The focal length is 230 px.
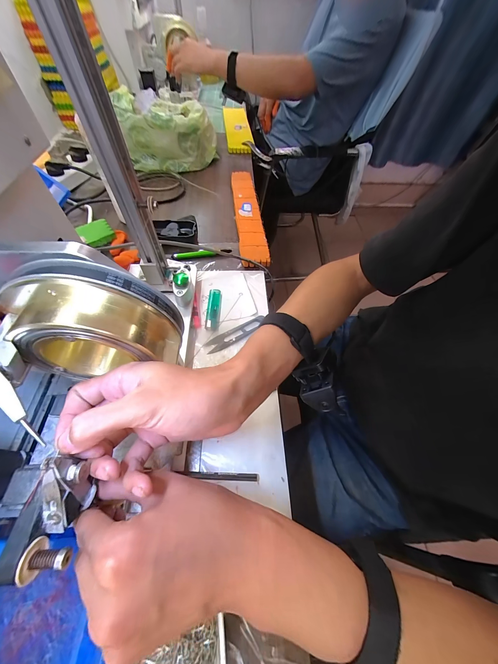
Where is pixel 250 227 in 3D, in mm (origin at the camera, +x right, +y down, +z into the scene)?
(3, -219, 490)

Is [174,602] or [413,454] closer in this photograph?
[174,602]

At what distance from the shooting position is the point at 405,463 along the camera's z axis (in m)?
0.303

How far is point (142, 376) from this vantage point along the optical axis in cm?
15.9

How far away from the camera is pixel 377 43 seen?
0.607 m

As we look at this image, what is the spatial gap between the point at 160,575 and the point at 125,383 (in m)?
0.107

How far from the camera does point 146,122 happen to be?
545 mm

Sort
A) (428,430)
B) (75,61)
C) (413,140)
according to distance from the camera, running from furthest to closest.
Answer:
(413,140), (428,430), (75,61)

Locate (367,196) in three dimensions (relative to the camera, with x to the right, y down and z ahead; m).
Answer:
(0.752, -0.858, 1.485)

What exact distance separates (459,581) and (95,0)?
1.489m

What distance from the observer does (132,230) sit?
1.024ft

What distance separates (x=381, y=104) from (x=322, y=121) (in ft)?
0.599

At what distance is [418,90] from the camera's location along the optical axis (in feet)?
3.289

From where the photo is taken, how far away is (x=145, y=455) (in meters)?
0.172

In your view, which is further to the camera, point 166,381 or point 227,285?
point 227,285

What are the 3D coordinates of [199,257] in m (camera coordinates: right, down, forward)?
(-0.096, -0.145, 0.456)

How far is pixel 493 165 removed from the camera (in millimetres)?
182

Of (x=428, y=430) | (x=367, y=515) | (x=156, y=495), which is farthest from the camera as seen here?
(x=367, y=515)

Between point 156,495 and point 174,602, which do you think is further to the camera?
point 156,495

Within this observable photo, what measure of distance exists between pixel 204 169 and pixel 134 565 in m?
0.764

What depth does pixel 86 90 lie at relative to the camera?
0.651ft

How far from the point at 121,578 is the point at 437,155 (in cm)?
196.4

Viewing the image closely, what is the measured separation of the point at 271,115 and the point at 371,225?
1.143m
